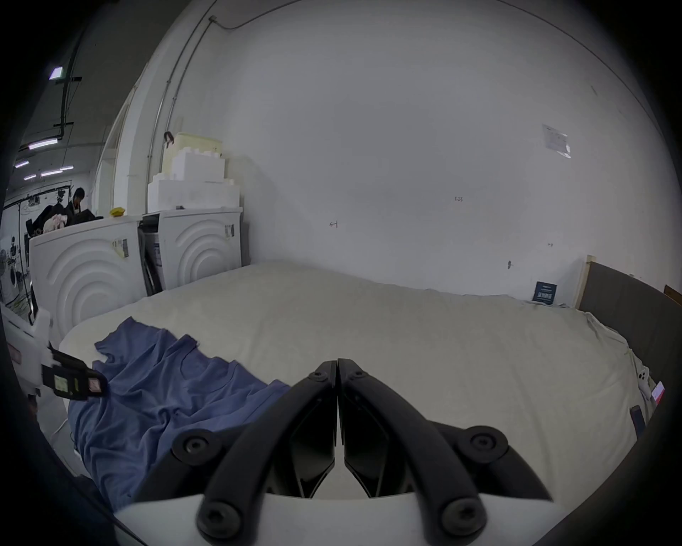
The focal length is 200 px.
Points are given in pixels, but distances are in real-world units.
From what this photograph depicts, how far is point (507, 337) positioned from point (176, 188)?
1469mm

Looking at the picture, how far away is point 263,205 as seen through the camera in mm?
1190

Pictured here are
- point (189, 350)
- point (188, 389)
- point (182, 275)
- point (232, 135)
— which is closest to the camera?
point (188, 389)

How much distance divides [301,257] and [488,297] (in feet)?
3.429

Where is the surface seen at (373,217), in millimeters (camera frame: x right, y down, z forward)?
(167, -290, 996)

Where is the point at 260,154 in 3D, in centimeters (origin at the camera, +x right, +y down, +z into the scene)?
(-53.0, -78.3, 111.5)

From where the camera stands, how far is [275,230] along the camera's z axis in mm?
1206

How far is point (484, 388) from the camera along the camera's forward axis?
305mm

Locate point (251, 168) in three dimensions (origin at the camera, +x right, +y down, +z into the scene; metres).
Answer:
(-0.605, -0.710, 1.158)

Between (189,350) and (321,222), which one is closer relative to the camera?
(189,350)

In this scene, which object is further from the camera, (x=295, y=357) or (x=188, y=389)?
(x=295, y=357)

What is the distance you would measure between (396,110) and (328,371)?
1.183 metres

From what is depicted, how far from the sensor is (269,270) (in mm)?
1004

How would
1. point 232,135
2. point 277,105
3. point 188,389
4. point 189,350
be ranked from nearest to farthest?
point 188,389
point 189,350
point 277,105
point 232,135

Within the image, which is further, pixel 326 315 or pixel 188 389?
pixel 326 315

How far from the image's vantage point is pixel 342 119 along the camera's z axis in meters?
0.904

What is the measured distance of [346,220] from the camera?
41.20 inches

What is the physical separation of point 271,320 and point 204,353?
21.1cm

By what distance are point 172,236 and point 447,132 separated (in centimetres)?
141.1

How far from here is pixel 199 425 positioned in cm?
19.9

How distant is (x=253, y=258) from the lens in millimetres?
1313

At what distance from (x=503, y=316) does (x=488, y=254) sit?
0.368 m

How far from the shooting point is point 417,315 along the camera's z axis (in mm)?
631
